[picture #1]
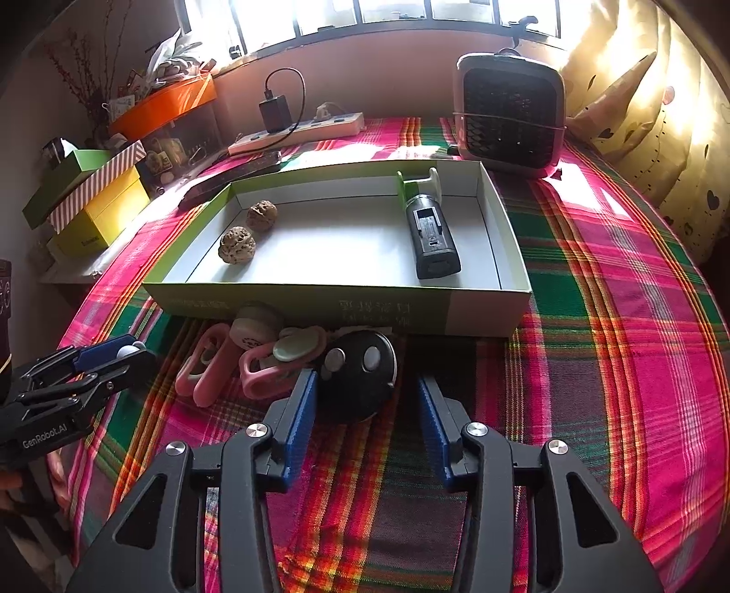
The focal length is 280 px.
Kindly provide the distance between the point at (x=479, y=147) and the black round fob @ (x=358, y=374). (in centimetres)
around 25.7 centimeters
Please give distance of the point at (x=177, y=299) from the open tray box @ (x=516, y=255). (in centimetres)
around 20.2 centimeters
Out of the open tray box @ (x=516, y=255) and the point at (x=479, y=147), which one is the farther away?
the point at (x=479, y=147)
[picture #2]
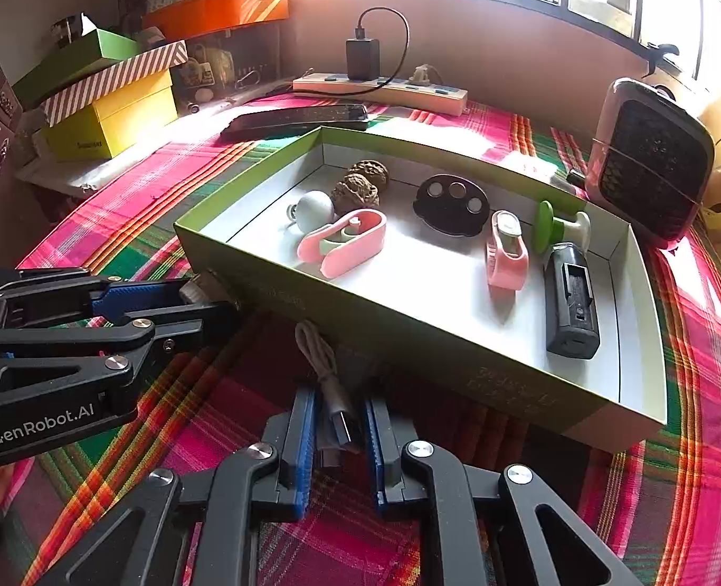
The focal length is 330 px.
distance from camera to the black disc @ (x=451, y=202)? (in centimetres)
around 18.6 centimeters
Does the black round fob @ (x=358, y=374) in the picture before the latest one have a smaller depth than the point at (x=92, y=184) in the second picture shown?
yes
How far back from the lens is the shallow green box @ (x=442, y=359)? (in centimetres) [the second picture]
around 11.1 centimeters
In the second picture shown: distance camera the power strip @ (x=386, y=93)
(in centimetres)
around 38.1 centimeters
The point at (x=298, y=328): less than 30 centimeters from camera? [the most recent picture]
yes
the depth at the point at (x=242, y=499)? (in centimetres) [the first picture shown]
around 5.0 centimeters
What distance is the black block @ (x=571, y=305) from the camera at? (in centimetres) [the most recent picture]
around 13.2 centimeters
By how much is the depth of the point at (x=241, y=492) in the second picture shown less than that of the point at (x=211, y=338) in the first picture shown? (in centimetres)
8.4 centimeters
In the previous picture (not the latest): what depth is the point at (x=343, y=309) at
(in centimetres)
around 13.1 centimeters
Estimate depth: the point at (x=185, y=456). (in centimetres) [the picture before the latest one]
around 6.0 centimeters
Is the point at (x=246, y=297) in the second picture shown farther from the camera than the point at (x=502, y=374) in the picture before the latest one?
yes
